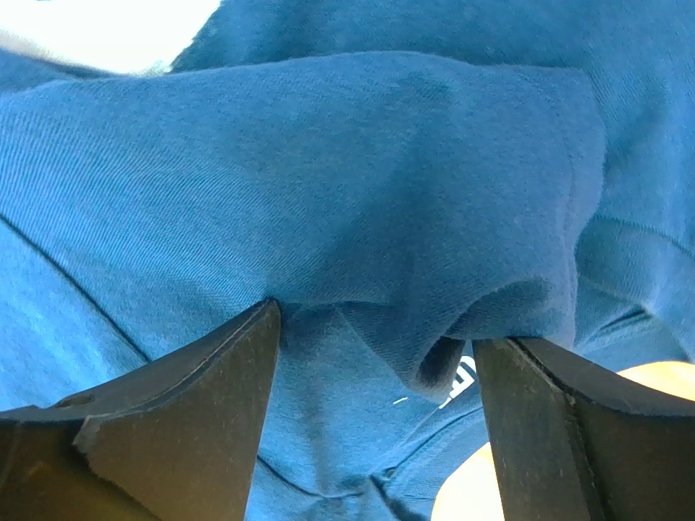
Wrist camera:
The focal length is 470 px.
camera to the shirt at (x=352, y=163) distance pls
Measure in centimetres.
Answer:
12.8
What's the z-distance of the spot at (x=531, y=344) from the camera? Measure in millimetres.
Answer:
103
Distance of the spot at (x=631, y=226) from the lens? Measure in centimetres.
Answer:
14.3
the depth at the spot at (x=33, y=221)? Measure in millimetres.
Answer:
137
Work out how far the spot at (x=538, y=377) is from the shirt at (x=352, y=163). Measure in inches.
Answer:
2.9
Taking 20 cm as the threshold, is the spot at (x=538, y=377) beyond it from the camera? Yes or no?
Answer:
no
